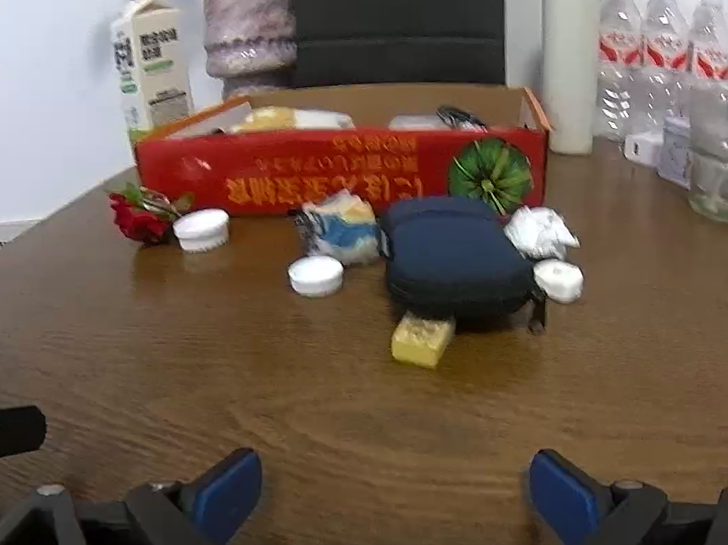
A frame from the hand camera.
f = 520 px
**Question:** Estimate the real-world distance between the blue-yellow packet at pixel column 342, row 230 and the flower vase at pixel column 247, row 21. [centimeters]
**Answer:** 41cm.

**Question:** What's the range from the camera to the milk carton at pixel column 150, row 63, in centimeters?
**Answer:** 51cm.

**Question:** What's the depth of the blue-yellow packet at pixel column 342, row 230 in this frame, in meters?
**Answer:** 0.31m.

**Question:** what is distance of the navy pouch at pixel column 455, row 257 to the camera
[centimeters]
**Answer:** 23cm.

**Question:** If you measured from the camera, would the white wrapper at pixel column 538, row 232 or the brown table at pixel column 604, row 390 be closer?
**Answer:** The brown table.

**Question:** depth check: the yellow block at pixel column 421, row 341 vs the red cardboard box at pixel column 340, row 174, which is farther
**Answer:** The red cardboard box.

